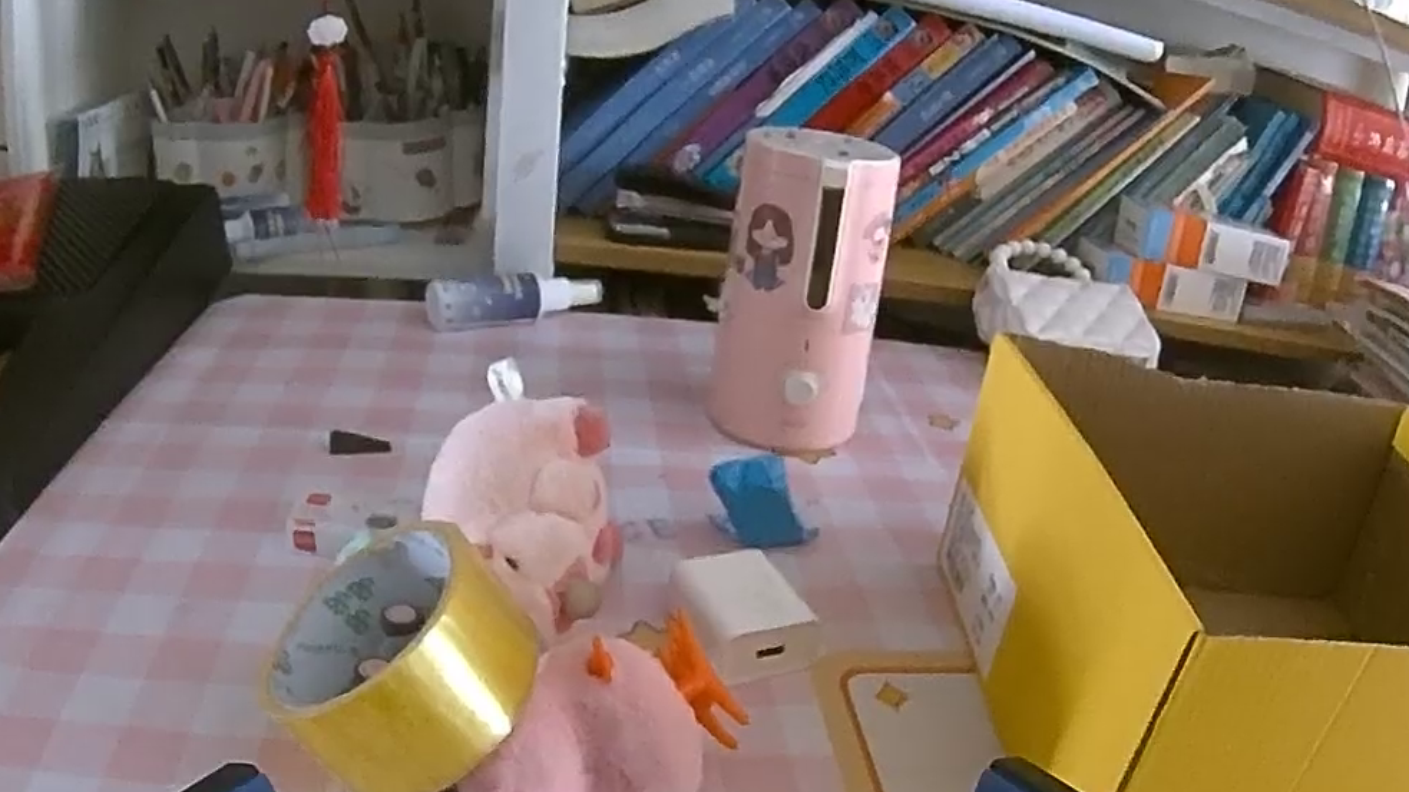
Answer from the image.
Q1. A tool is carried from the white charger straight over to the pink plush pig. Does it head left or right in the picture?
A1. left

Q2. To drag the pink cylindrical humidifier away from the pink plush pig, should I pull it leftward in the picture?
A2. no

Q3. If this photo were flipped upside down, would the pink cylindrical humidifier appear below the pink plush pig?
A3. yes

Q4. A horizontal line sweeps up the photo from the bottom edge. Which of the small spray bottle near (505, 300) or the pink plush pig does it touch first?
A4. the pink plush pig

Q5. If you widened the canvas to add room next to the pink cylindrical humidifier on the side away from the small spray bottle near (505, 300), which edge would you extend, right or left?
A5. right

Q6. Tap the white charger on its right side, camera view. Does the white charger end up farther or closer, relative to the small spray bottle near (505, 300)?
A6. closer

